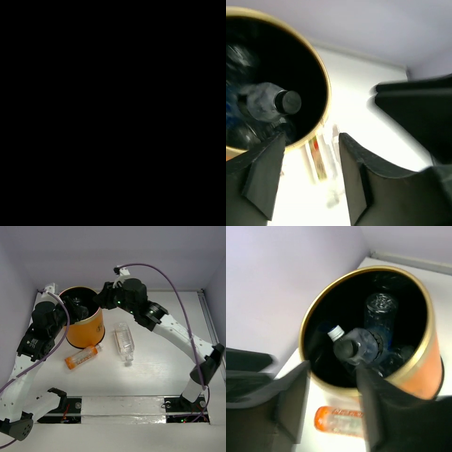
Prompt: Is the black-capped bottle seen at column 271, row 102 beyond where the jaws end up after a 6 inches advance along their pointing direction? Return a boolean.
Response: false

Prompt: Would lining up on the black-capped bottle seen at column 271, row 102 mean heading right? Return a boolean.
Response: false

